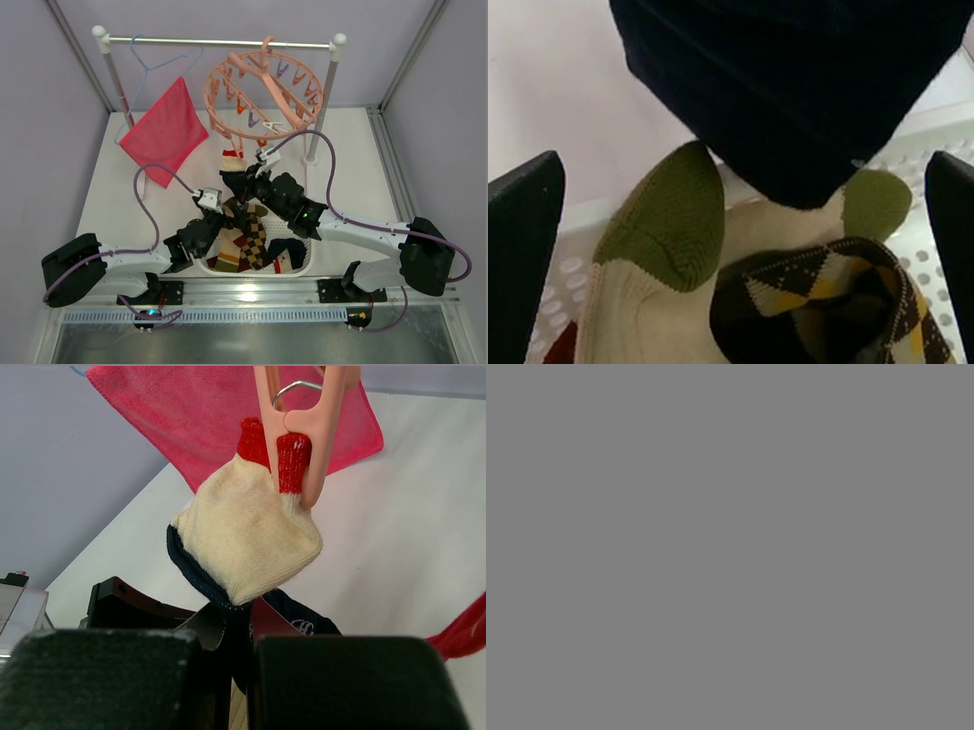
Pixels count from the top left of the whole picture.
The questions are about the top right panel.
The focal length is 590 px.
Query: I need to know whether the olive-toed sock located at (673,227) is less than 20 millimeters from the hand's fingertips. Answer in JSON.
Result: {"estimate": false}
